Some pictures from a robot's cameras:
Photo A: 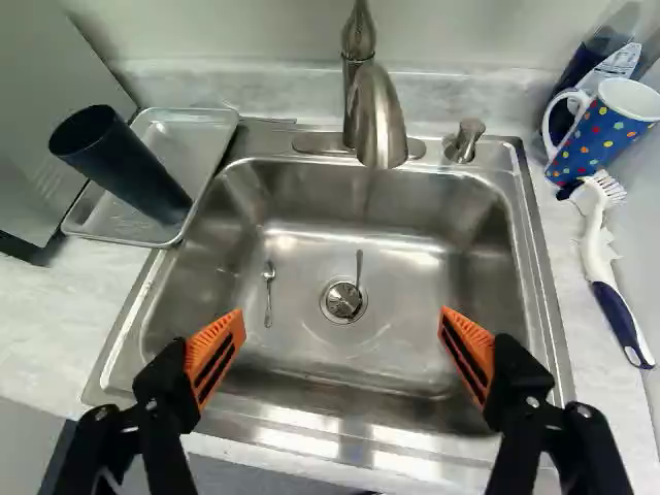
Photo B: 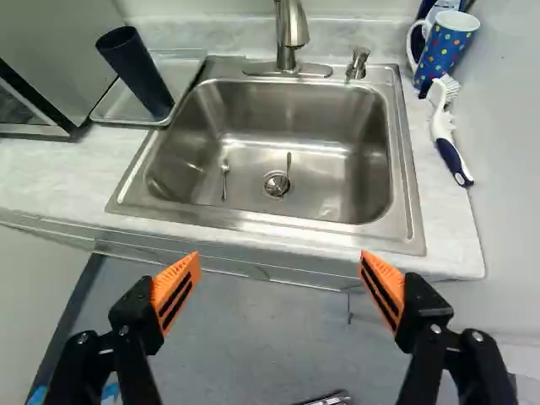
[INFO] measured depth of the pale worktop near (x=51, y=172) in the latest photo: 479 millimetres
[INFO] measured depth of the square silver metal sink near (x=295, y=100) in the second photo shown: 604 millimetres
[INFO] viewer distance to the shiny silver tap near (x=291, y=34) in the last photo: 331 millimetres
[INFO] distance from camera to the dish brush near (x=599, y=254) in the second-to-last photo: 346 millimetres
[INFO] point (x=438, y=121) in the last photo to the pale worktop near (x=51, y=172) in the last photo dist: 910 millimetres
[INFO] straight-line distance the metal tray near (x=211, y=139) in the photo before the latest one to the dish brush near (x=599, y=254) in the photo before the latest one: 703 millimetres
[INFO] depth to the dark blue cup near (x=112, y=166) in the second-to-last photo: 306 millimetres
